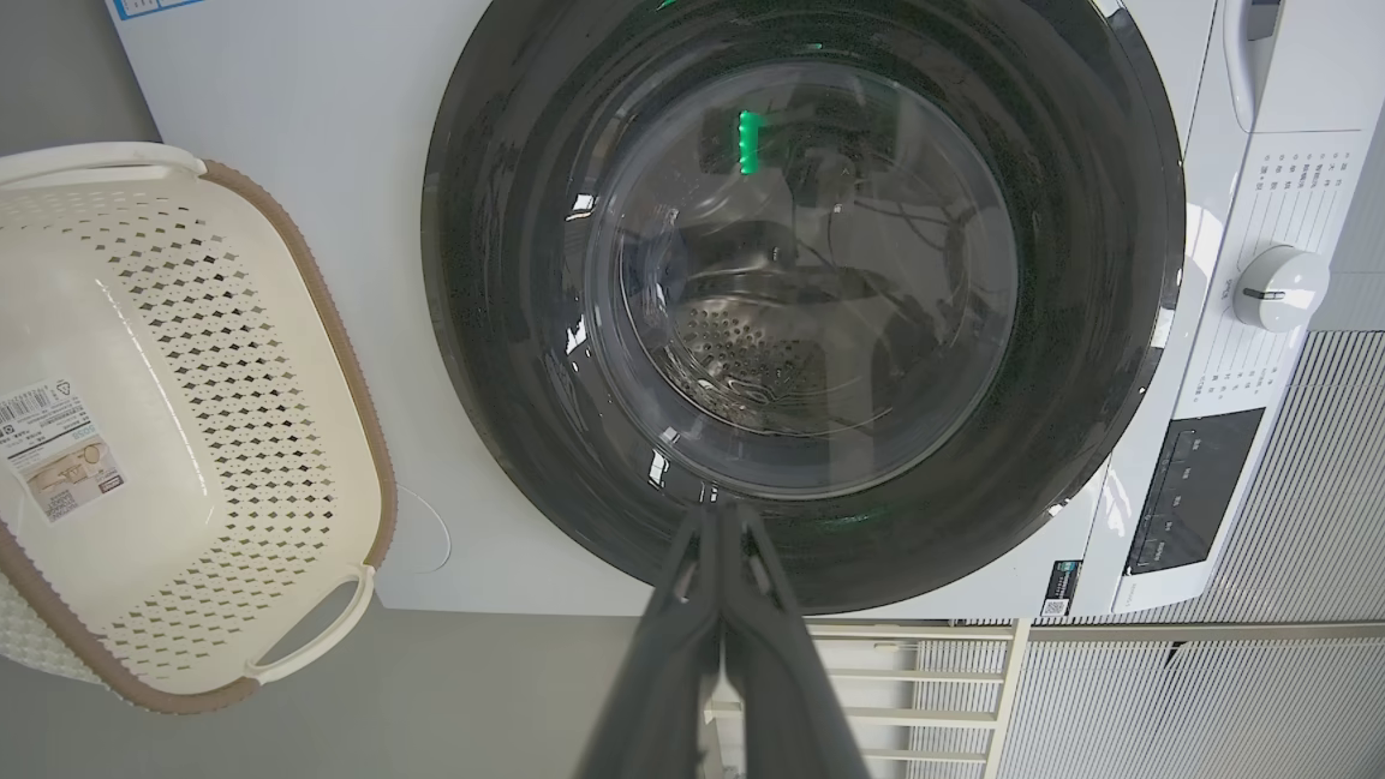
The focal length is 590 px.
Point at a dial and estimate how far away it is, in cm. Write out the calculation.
Pixel: (1278, 287)
Endpoints: (1267, 331), (1293, 247)
Size in pixels = √((1293 - 1267)² + (331 - 247)²) = 88 px
Physical size ≈ 4.9 cm
Distance from the camera = focal length · physical size / size in pixels = 590 · 4.9 / 88 = 32.9 cm
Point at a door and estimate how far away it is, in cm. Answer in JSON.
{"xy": [512, 300], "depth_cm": 36.4}
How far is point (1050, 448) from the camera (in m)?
0.368
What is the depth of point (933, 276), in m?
0.374
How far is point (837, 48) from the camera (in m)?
0.316
